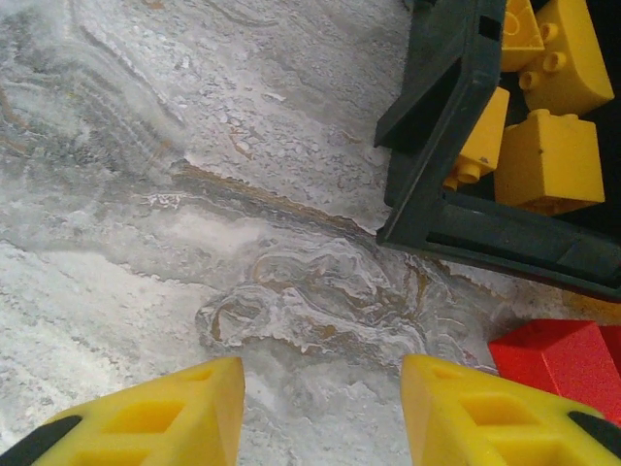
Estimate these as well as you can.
**Question:** If y increases upward from the bottom of the image, is the y of the yellow-orange lego located at (566, 82) minus the y of the red lego located at (561, 358) positive or negative?
**Answer:** positive

**Question:** The red lego located at (561, 358) would end up on which side, left or right, if the picture were turned through 180°?
**Answer:** left

